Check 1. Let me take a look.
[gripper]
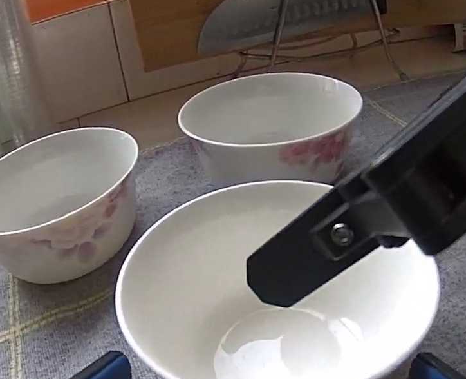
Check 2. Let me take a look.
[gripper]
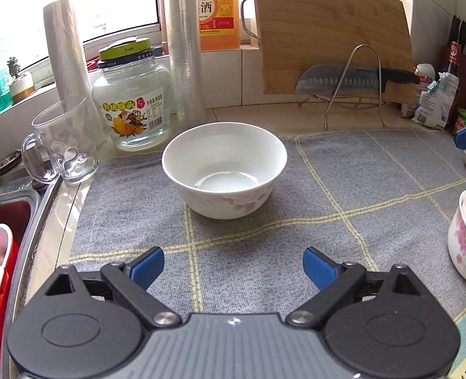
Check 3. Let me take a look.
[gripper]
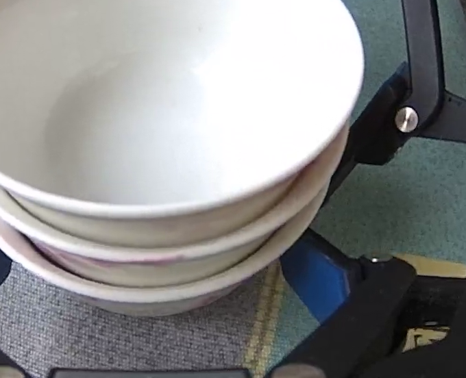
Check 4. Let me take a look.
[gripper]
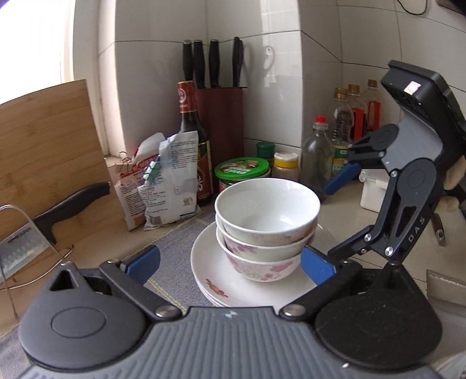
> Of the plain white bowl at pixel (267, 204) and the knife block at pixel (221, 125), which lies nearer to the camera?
The plain white bowl
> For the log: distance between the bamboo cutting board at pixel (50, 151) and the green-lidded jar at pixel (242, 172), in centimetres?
32.2 centimetres
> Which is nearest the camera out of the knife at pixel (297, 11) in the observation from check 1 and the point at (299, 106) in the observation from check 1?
The point at (299, 106) in the observation from check 1
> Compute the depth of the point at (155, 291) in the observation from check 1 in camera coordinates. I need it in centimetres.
16.9 centimetres
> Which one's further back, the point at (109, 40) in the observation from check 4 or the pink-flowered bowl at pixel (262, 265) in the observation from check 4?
The point at (109, 40) in the observation from check 4
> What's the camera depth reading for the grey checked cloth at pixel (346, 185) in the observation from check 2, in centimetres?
24.3 centimetres
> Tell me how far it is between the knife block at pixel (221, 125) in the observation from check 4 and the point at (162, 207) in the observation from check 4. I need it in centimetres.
20.0 centimetres
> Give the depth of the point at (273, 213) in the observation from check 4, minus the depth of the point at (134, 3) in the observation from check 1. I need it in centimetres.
-11.5 centimetres
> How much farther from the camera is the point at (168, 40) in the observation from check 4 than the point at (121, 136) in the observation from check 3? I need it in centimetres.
22.7 centimetres
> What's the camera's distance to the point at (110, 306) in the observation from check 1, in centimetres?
22.9 centimetres
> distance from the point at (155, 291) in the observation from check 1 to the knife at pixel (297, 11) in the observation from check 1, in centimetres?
31.2 centimetres
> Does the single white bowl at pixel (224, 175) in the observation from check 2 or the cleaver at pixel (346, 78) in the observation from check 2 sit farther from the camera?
The cleaver
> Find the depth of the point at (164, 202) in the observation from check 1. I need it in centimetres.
29.5 centimetres
